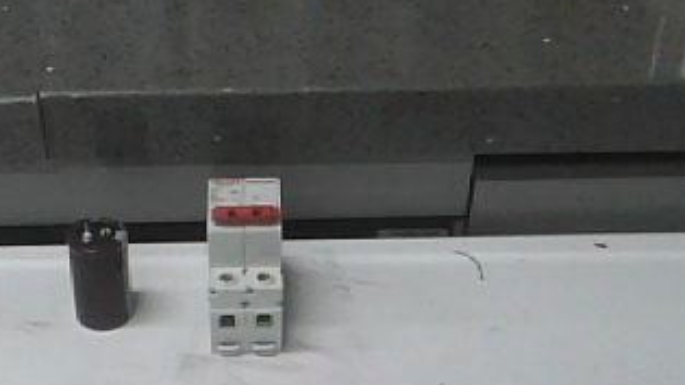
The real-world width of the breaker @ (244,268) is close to 0.034 metres.
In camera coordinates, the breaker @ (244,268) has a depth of 0.505 metres.
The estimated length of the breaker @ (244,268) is 0.084 metres.
